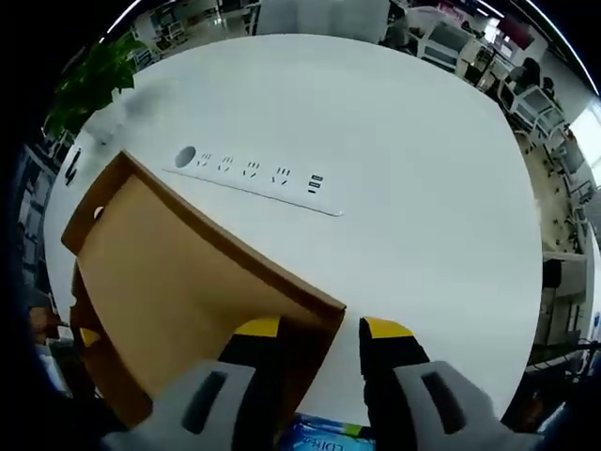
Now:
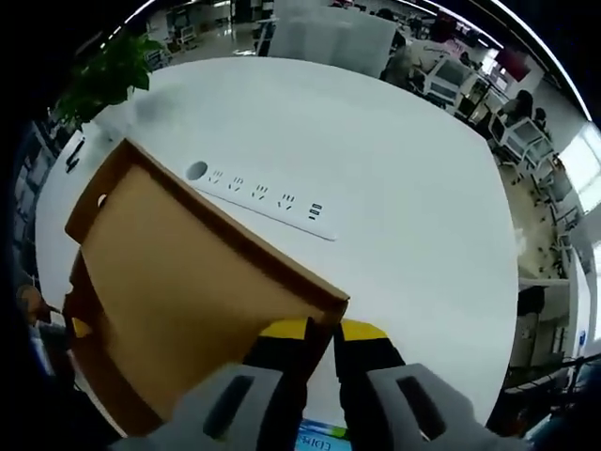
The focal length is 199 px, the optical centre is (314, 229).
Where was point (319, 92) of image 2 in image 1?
[313, 62]
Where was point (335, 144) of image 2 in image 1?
[334, 110]
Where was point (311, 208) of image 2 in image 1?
[310, 180]
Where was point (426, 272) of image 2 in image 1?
[448, 249]
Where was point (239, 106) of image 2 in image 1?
[228, 86]
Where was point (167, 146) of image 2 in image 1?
[157, 138]
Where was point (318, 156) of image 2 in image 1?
[315, 124]
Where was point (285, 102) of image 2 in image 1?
[276, 76]
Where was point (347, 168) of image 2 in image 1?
[349, 134]
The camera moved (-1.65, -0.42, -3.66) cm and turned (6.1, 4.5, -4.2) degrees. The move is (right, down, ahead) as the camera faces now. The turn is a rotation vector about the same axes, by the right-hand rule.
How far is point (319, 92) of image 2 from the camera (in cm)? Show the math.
Same point in image 1: (313, 62)
Lens distortion: too large to triangulate
Depth by eye ≈ 41.3 cm
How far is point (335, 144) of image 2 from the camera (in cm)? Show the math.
Same point in image 1: (334, 110)
Lens distortion: too large to triangulate
Depth by eye ≈ 33.3 cm
